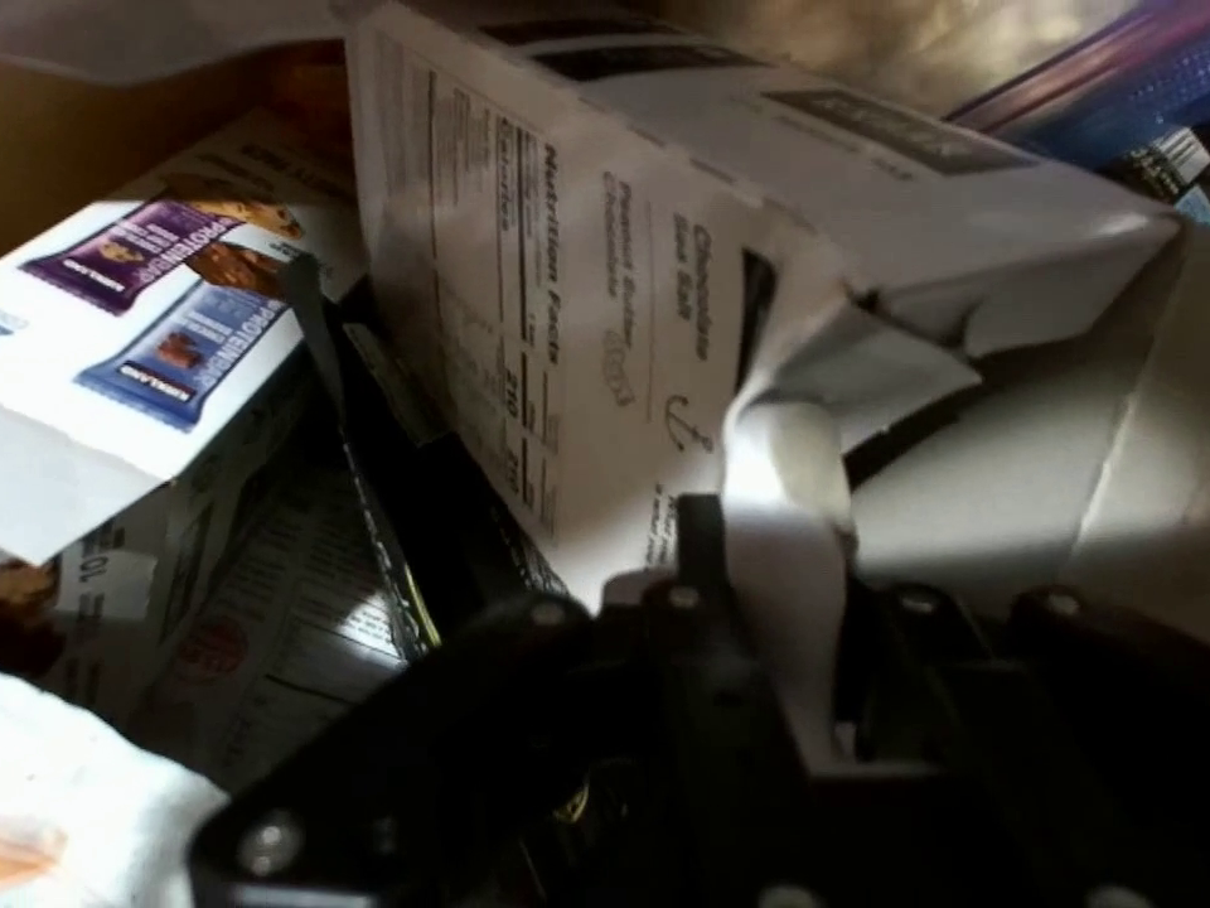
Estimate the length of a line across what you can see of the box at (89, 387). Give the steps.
Actual size: about 12.6 cm
Opposite edges: (15, 251), (203, 596)
Size in the image = sqrt((203 - 15)^2 + (596 - 251)^2) = 393 px
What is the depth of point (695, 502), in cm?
16.2
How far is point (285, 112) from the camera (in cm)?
39.3
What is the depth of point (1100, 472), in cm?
16.8
